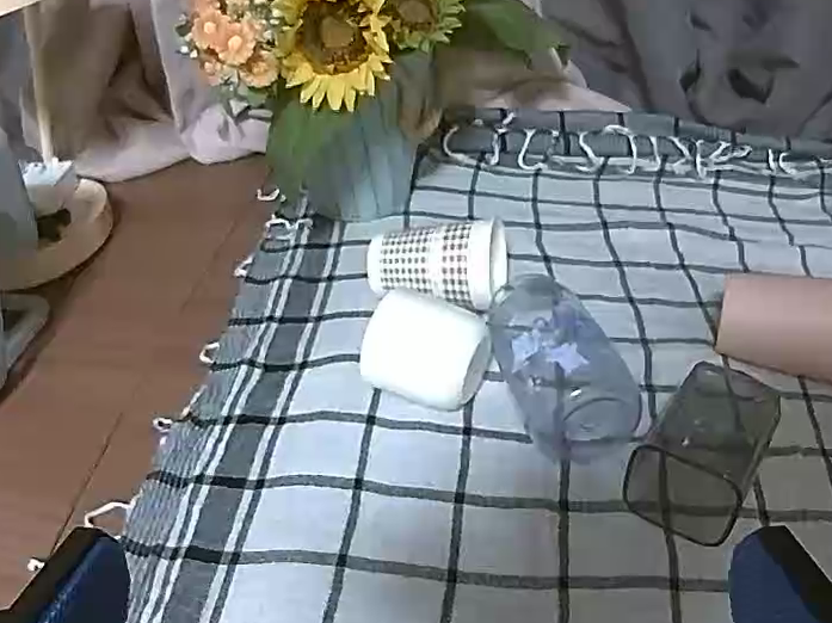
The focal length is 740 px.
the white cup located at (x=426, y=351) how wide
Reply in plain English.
The span of the white cup located at (x=426, y=351) from edge to edge is 7.9 cm.
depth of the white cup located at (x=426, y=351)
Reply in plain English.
The z-distance from the camera to the white cup located at (x=426, y=351) is 44.5 cm.
